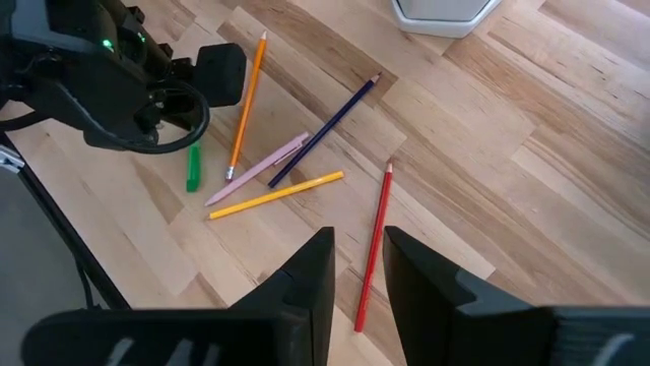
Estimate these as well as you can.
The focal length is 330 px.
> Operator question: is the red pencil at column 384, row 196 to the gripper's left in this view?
No
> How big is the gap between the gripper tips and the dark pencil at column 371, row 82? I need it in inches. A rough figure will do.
11
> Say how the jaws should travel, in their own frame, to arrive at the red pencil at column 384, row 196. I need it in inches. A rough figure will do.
2 right, 3 down, 8 forward
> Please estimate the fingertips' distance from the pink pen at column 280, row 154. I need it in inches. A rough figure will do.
11
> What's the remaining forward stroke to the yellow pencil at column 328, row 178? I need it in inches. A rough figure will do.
9
